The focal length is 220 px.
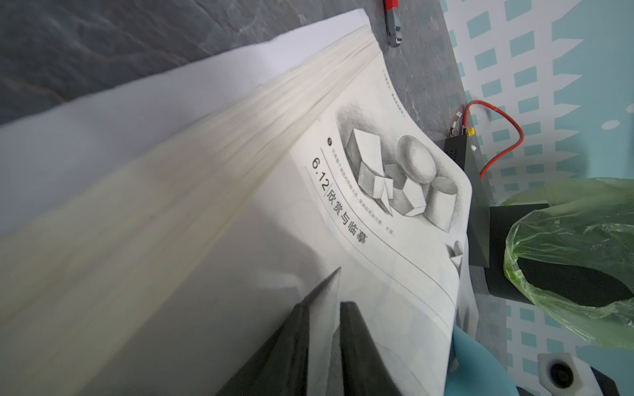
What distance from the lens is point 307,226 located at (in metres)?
0.110

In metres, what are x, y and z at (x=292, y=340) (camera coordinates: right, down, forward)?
(-0.009, 0.046, 0.074)

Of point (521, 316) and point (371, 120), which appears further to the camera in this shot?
point (521, 316)

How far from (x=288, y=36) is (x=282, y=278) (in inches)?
4.33

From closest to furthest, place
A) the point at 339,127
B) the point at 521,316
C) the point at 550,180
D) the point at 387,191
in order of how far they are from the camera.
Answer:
the point at 339,127 < the point at 387,191 < the point at 550,180 < the point at 521,316

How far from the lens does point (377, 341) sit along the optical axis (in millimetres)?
123

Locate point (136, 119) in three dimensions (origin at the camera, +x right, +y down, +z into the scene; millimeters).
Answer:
(-55, -20, 67)

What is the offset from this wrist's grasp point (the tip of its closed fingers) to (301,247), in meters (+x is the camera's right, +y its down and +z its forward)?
(-0.009, -0.026, 0.012)

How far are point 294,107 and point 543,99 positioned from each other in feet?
1.831

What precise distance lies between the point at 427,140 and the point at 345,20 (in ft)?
0.388

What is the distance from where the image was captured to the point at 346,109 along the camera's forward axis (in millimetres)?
138

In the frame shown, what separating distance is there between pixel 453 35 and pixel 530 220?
32.8 cm

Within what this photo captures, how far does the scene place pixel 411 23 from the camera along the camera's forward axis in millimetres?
248

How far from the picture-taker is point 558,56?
1.217 ft

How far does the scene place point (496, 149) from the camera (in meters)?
0.536

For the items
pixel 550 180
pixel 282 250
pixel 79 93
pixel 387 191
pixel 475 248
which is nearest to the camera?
pixel 79 93

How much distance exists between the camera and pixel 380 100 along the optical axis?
16.9cm

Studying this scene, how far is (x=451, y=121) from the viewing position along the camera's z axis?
1.107 feet

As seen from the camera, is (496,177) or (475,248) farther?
(496,177)

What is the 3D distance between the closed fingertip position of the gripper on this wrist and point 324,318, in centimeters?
0.8

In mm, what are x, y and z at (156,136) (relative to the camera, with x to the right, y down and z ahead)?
(-52, -16, 70)

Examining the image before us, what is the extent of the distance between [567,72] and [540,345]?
2.048 feet

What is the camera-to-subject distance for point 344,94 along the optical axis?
13.7 centimetres

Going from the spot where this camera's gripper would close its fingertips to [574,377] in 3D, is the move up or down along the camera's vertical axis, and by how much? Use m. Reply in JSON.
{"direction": "down", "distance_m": 0.110}

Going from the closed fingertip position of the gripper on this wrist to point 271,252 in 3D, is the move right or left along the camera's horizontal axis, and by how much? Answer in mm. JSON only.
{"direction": "left", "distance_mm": 21}

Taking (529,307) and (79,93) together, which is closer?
(79,93)

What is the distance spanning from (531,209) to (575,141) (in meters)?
0.195
